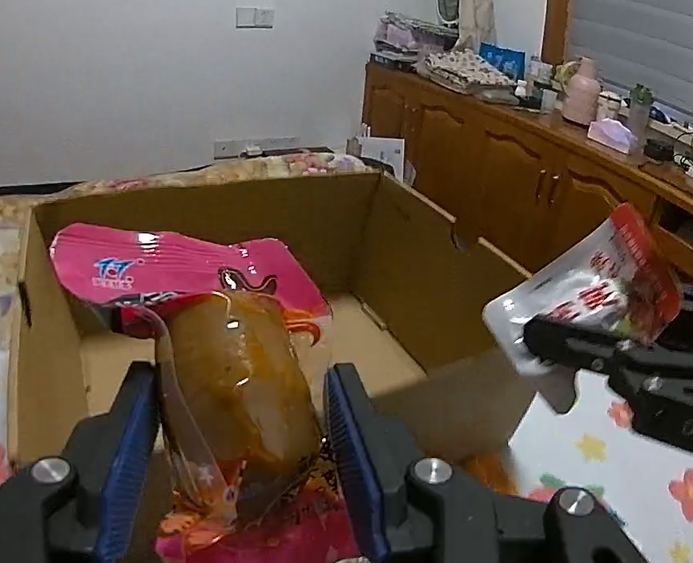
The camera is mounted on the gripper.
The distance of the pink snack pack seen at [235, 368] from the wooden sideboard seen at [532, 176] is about 162.7 centimetres.
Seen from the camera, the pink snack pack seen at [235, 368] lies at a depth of 10.4 centimetres.
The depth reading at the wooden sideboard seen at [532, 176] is 154.8 centimetres.
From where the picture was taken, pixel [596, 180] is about 132.9 centimetres away.
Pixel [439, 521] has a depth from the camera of 7.1 centimetres.
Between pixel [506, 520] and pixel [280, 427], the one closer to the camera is pixel [506, 520].
